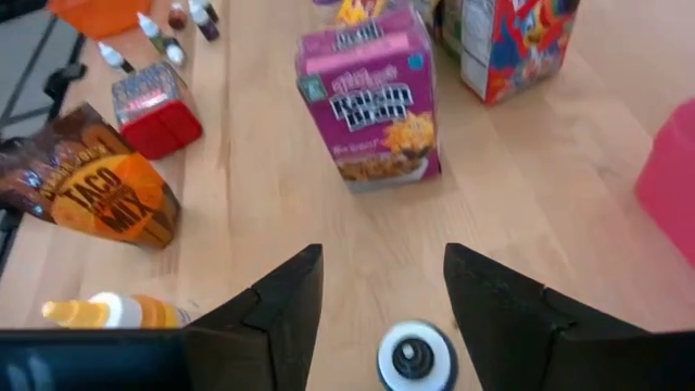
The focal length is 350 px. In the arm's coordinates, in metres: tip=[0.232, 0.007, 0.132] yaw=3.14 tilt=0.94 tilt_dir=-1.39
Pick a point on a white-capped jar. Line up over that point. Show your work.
White-capped jar: at (413, 355)
Spot straight below the gripper: (418, 336)
Error right in the image ≈ -0.005 m
Error up in the image ≈ -0.011 m
Image right, in the arm's axes = (cos(yaw), sin(yaw)) = (cos(3.14), sin(3.14)) = (-1.000, 0.002)
Image up, in the arm's axes = (-sin(yaw), cos(yaw)) = (-0.002, -1.000)
Move = error right × image right + error up × image up = -0.005 × (-1.000, 0.002) + (-0.011) × (-0.002, -1.000) = (0.005, 0.011) m
Target = tip + move = (0.232, 0.007) + (0.005, 0.011) = (0.237, 0.018) m
Distance to move = √(0.005² + 0.011²) = 0.012 m
Lined up already (within 0.02 m)? 0.012 < 0.02, so yes
